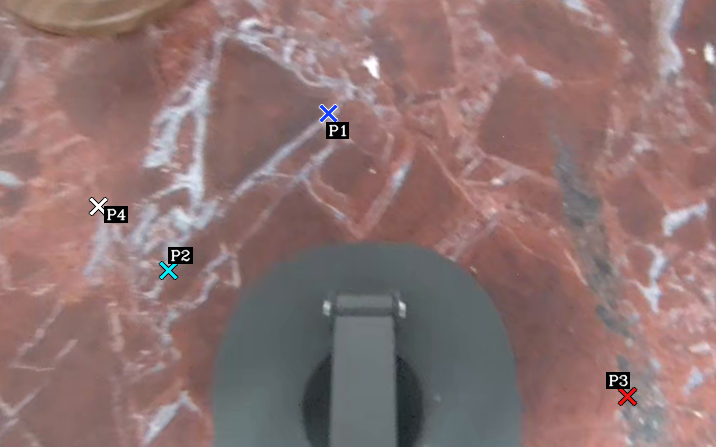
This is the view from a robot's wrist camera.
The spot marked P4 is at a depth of 0.168 metres.
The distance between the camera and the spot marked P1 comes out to 0.171 metres.
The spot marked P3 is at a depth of 0.157 metres.
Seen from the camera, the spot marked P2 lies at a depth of 0.165 metres.
